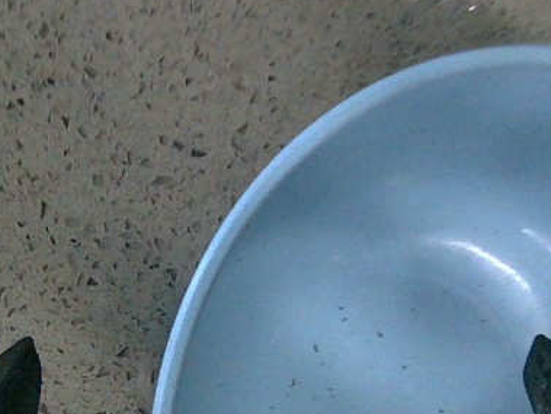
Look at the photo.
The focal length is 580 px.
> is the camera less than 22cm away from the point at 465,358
yep
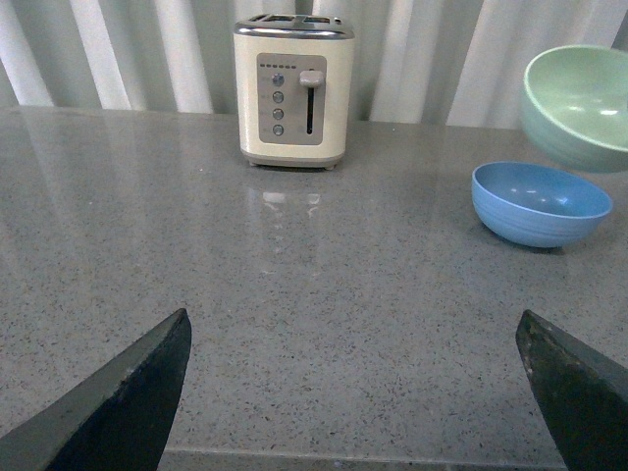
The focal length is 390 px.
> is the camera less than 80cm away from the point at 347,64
yep
